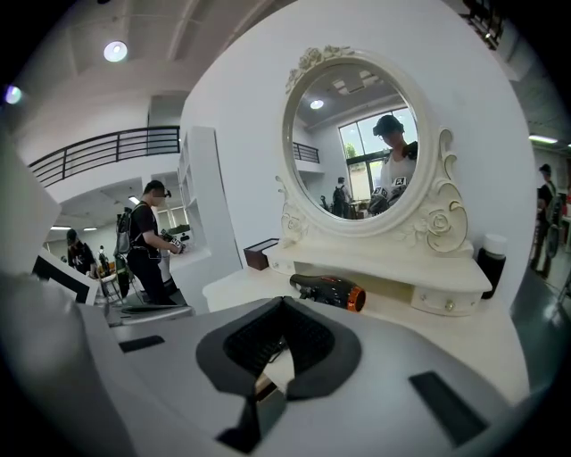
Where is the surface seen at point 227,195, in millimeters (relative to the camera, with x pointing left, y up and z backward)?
(478, 302, -1064)

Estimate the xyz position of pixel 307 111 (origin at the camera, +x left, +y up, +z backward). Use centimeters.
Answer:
(-8.7, 46.2, -41.5)

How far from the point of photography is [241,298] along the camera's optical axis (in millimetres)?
430

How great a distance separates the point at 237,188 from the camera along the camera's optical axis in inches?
36.01

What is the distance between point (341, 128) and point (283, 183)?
1.000 ft

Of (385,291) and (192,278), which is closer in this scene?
(385,291)

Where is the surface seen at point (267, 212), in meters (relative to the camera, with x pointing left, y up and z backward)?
(0.098, 0.100, -0.740)

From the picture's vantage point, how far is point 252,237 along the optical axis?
3.059 ft

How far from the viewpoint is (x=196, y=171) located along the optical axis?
92.4 cm

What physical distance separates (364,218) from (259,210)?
0.573m

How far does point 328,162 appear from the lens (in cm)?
43.3

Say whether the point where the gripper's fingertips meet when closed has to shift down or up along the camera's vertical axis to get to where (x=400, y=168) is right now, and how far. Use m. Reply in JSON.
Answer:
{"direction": "up", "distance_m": 0.226}

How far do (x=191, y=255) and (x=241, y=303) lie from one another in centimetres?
101.0

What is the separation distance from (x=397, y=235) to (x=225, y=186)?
1184 millimetres

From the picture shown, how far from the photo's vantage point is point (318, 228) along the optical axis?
0.513 meters

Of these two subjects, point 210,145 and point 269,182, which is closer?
point 269,182

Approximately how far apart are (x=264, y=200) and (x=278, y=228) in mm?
179

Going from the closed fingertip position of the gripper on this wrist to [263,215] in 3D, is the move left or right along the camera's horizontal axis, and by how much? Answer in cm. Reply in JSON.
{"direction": "left", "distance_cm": 11.5}

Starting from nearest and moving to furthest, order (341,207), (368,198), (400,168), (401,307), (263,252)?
1. (401,307)
2. (400,168)
3. (368,198)
4. (341,207)
5. (263,252)

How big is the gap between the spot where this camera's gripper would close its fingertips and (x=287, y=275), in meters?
0.441

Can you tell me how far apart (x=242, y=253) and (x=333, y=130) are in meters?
1.084

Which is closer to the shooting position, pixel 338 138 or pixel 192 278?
pixel 338 138

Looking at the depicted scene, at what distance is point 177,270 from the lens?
846 mm

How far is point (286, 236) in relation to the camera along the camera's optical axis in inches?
24.24

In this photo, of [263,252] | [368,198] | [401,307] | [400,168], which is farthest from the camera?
[263,252]

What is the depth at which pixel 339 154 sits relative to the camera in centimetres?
40.1

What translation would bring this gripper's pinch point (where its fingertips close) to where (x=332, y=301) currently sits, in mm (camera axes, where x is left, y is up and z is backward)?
(-113, -105, -166)
